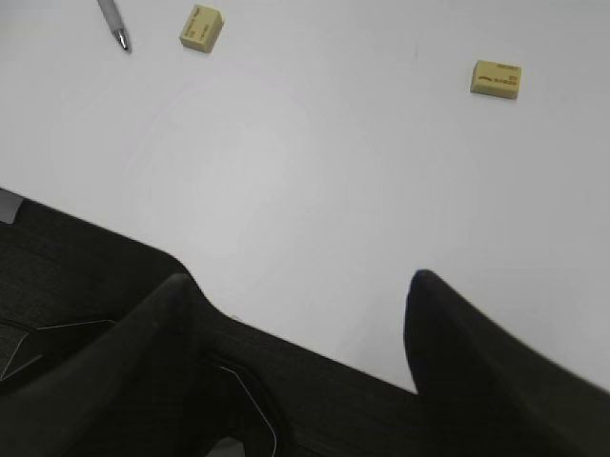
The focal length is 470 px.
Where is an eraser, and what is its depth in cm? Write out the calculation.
Position in the image: (498, 80)
Opposite edges: (472, 75), (519, 83)
Apparent span = √((519 - 472)² + (83 - 75)²) = 48 px
Actual span ≈ 3.3 cm
Distance = focal length × actual span / apparent span = 470 × 3.3 / 48 = 32.3 cm
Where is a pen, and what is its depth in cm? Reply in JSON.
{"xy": [115, 28], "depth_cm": 36.3}
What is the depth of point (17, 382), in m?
0.62
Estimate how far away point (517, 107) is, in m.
0.34
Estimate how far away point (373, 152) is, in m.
0.34
